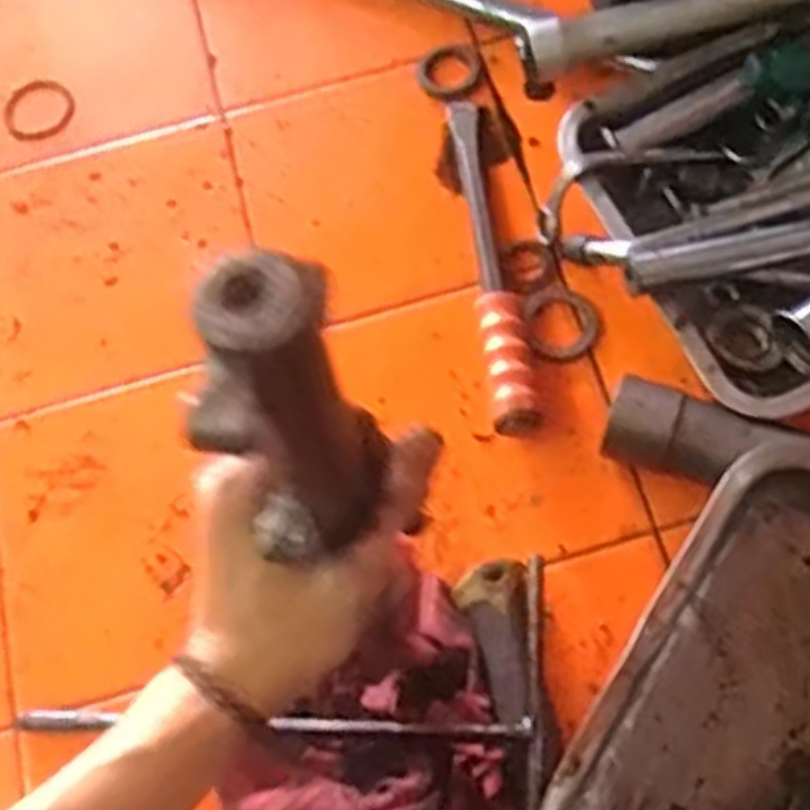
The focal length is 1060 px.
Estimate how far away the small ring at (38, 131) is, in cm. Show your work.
Opposite edges: (2, 110), (75, 110)
Real size ≈ 5.6 cm
Apparent size = 75 - 2 = 73 px
Depth = focal length * real size / apparent size = 1060 * 5.6 / 73 = 81.3 cm
